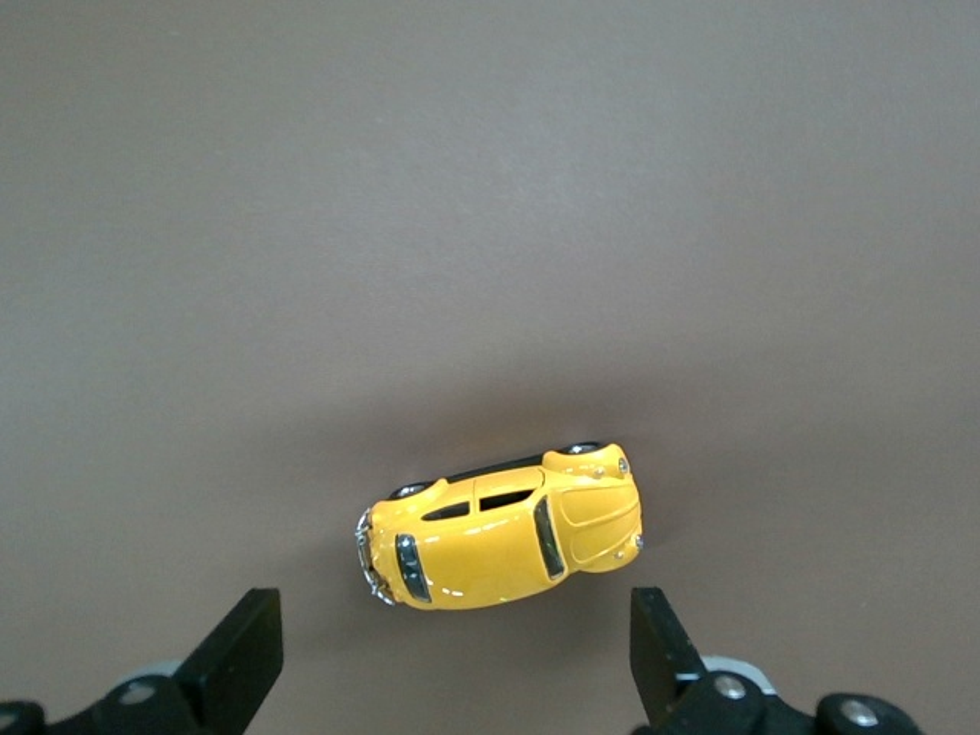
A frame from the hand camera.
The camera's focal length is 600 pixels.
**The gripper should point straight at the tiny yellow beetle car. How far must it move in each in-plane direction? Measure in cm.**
right by 0.7 cm and up by 0.2 cm

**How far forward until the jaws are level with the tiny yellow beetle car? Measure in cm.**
4.3 cm

